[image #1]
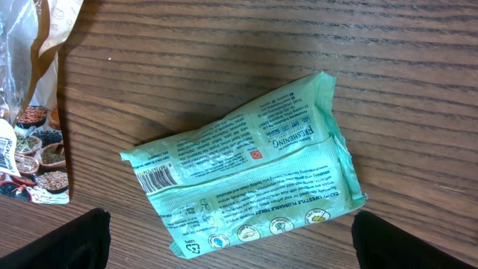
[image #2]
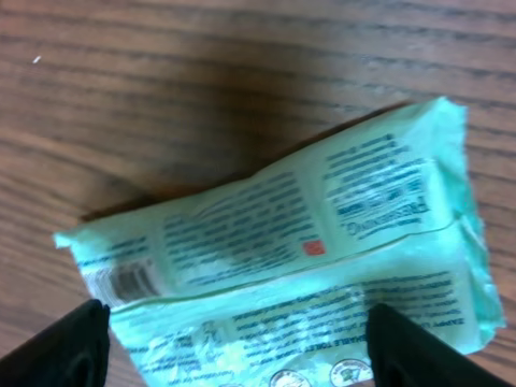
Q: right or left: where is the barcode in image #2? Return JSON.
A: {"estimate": "left"}
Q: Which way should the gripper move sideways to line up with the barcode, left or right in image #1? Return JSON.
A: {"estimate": "left"}
